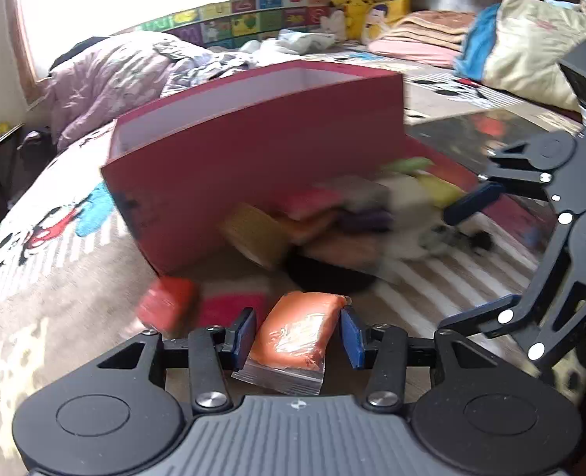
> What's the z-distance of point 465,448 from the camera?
4 cm
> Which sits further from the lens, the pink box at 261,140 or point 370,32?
point 370,32
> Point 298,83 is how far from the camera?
39 cm
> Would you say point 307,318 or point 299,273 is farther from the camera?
point 299,273
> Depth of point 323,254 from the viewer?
20 cm
